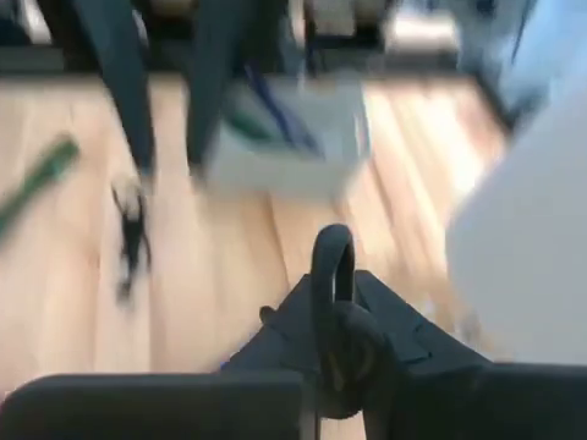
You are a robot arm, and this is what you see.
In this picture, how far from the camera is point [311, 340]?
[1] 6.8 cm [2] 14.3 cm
1
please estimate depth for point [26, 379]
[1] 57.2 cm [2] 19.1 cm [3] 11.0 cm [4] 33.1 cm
4
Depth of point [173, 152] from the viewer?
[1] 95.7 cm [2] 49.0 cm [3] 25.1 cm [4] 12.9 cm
2
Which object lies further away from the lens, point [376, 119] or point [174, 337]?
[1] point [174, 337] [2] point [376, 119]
2
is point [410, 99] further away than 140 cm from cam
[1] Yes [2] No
2
